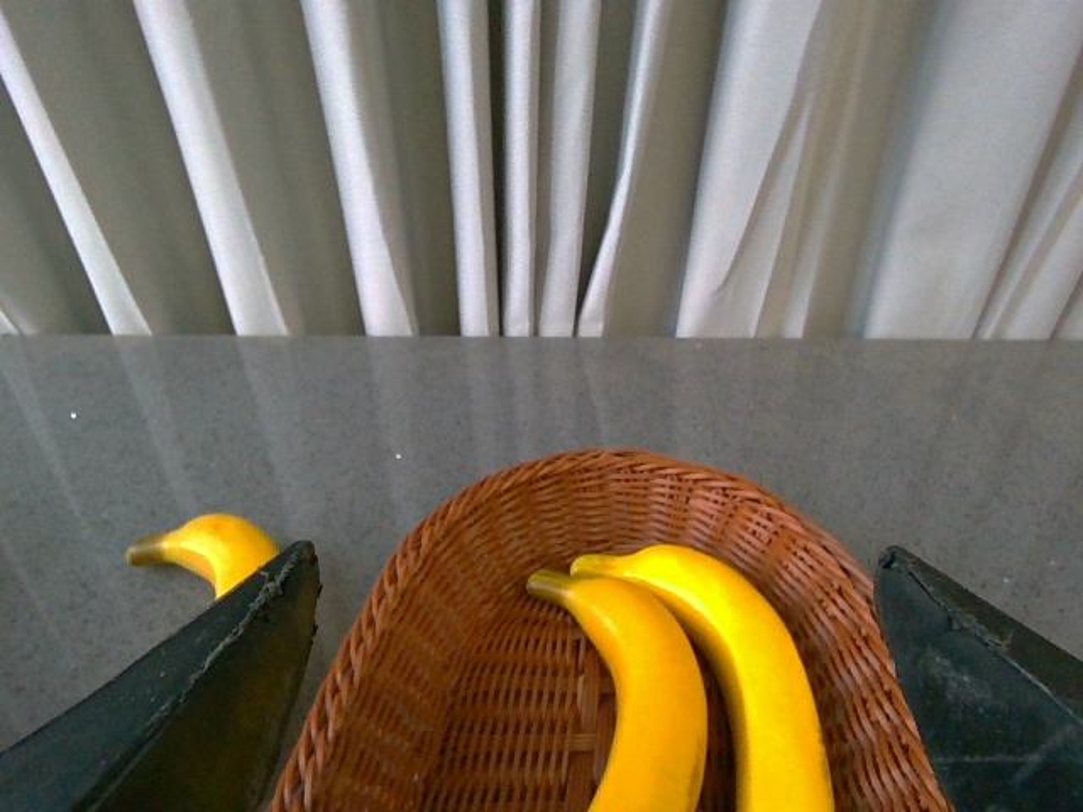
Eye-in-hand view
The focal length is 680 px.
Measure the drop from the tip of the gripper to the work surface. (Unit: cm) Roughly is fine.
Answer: 23 centimetres
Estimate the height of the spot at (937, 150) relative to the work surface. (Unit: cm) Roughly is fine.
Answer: 19 centimetres
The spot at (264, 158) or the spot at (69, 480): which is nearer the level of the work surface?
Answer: The spot at (69, 480)
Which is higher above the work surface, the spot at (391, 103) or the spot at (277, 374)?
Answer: The spot at (391, 103)
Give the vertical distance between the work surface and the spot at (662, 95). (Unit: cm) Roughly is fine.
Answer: 23 centimetres
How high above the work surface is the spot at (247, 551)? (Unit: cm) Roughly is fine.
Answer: 3 centimetres
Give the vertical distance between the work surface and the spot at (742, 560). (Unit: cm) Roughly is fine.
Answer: 3 centimetres
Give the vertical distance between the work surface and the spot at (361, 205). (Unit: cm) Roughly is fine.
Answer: 13 centimetres
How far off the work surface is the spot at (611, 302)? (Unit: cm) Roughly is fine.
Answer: 4 centimetres
